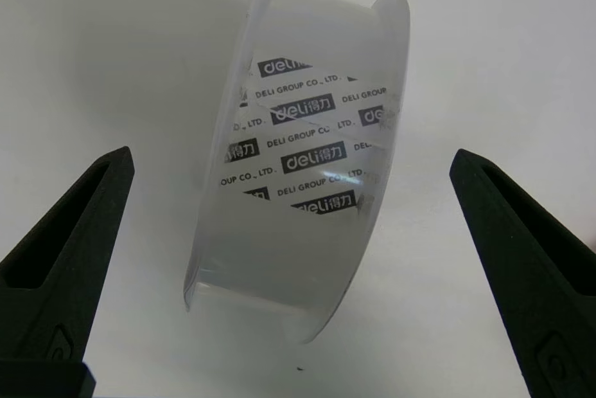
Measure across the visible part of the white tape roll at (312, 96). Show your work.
Actual size ≈ 3.7 cm
Opposite edges: (215, 131), (388, 173)
Size in pixels = √((388 - 215)² + (173 - 131)²) = 178 px
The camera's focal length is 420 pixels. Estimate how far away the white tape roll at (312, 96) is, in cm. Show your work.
Depth = focal length · actual size / size in pixels = 420 · 3.7 / 178 = 8.7 cm
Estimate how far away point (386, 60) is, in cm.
8.9
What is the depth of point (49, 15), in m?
0.174
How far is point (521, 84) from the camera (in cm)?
17.8
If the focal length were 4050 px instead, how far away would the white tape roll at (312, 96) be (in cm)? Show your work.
Depth = focal length · actual size / size in pixels = 4050 · 3.7 / 178 = 84.2 cm
